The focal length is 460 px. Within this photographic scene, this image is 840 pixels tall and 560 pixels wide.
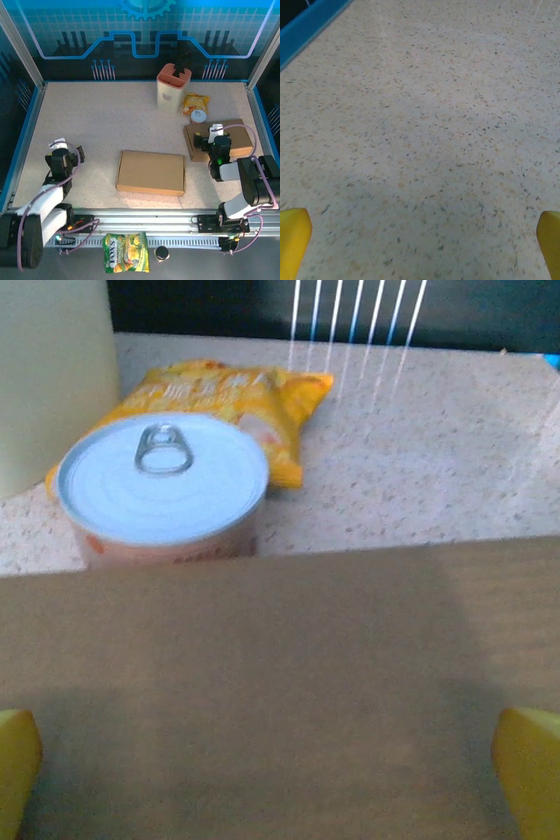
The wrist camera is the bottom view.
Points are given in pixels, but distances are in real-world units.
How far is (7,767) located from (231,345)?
1.258 feet

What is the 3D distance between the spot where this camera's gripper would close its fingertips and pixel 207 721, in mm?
20

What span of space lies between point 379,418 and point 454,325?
179 mm

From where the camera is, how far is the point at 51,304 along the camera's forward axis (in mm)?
206

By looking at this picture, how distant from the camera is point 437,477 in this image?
0.920 feet

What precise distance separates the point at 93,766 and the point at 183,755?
0.020 metres

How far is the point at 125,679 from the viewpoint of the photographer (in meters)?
0.112

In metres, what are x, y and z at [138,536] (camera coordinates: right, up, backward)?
(-0.044, 0.007, -0.140)

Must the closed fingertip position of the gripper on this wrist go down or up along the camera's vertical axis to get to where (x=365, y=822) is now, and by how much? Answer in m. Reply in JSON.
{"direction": "down", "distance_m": 0.018}

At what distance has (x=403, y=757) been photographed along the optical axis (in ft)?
0.337

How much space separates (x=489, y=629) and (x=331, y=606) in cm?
4.4

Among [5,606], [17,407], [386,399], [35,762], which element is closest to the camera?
[35,762]

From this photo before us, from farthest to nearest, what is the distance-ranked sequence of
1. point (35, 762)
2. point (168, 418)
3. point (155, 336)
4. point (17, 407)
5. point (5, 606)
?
point (155, 336) → point (17, 407) → point (168, 418) → point (5, 606) → point (35, 762)

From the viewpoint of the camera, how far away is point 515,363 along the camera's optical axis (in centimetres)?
41.2

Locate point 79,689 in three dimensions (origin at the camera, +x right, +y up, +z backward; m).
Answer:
(-0.050, -0.032, -0.110)

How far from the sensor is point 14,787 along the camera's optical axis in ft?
0.273

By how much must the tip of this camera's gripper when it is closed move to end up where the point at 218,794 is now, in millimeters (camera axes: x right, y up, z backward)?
(-10, -14, -3)

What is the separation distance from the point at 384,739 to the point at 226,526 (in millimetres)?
78

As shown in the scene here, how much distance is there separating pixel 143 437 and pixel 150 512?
0.044 m

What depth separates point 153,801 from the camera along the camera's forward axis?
0.094m

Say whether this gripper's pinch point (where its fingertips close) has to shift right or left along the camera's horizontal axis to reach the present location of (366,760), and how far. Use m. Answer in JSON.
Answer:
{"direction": "right", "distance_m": 0.022}

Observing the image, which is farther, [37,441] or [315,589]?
[37,441]

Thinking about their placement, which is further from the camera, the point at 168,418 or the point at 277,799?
the point at 168,418

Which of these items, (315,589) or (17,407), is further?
(17,407)

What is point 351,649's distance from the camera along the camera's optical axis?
121 mm

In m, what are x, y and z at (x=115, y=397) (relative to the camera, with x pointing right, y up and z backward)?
(-0.101, 0.100, -0.277)

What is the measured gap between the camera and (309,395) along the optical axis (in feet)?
0.910
